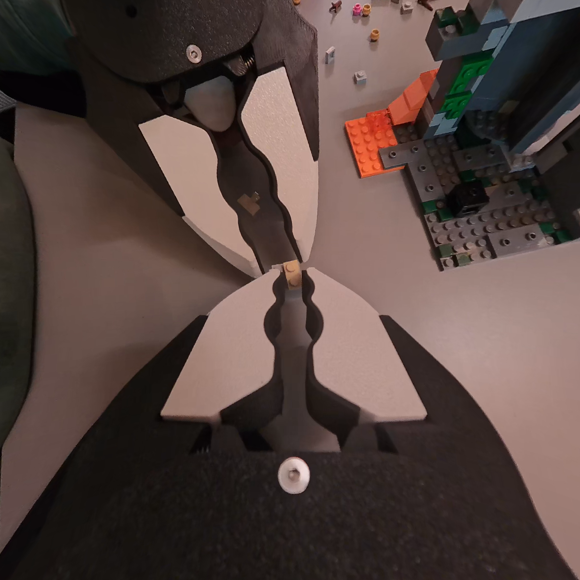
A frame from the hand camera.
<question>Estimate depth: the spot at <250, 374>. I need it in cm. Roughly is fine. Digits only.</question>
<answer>7</answer>
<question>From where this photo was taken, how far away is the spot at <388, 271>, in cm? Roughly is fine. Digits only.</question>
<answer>18</answer>
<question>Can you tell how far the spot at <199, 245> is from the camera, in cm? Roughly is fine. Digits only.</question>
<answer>19</answer>
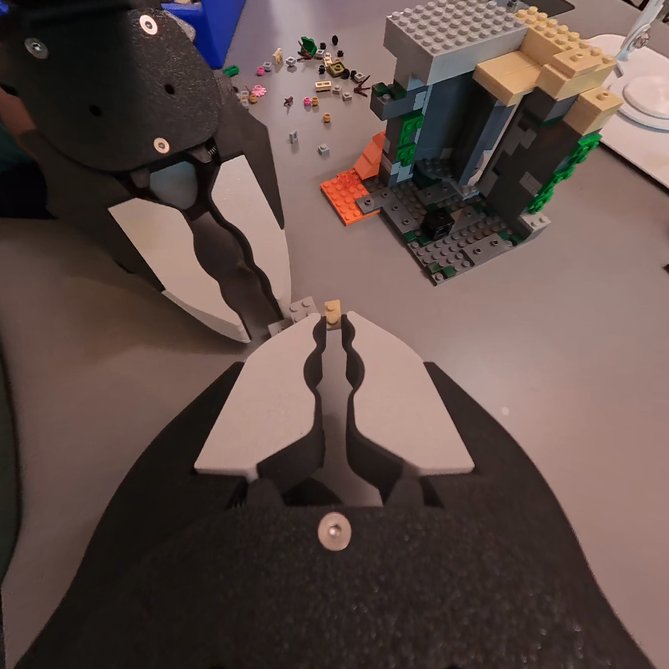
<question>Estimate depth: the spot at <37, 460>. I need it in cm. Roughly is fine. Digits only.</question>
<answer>17</answer>
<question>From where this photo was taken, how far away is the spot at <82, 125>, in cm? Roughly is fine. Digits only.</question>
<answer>11</answer>
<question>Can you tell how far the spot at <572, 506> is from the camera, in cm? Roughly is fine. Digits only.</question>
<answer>15</answer>
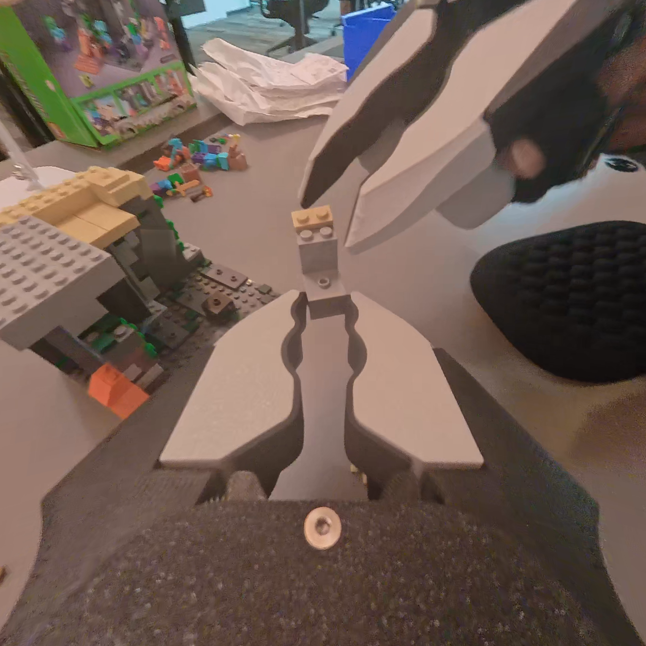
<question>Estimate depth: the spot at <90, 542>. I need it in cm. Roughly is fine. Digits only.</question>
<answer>5</answer>
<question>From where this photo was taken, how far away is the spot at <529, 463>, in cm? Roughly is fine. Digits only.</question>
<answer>6</answer>
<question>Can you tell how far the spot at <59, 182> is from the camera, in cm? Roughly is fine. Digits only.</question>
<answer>36</answer>
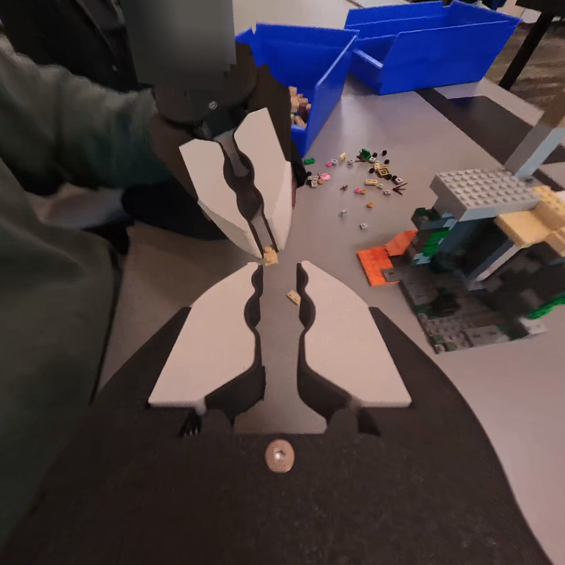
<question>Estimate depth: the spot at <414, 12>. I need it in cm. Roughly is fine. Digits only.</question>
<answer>60</answer>
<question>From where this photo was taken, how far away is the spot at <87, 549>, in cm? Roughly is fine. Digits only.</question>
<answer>4</answer>
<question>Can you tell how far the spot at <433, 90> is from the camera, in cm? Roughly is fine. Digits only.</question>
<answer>56</answer>
